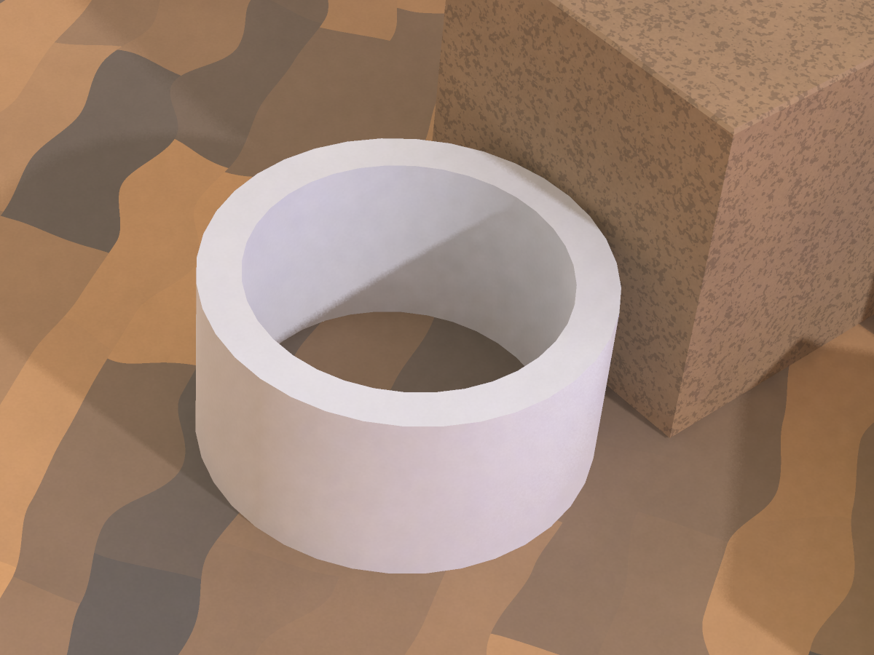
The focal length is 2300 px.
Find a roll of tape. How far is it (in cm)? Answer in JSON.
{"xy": [388, 446], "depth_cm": 49.1}
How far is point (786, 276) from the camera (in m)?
0.547
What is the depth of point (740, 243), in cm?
52.1
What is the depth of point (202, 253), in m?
0.520
